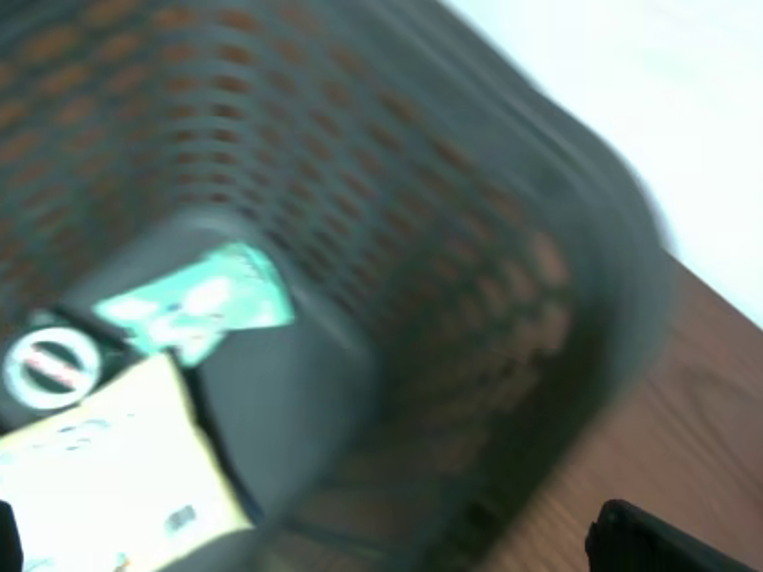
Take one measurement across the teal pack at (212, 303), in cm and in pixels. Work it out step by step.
Physical size ≈ 11.9 cm
Opposite edges: (129, 342), (276, 275)
Size in pixels = sqrt((276 - 129)^2 + (342 - 275)^2) = 162 px
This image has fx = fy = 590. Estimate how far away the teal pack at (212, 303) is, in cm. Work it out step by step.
Distance = focal length * physical size / size in pixels = 590 * 11.9 / 162 = 43.3 cm
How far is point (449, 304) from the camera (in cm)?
35.3
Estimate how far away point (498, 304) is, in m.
0.311
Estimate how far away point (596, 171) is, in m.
0.248
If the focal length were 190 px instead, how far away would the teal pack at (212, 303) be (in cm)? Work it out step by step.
Distance = focal length * physical size / size in pixels = 190 * 11.9 / 162 = 14.0 cm
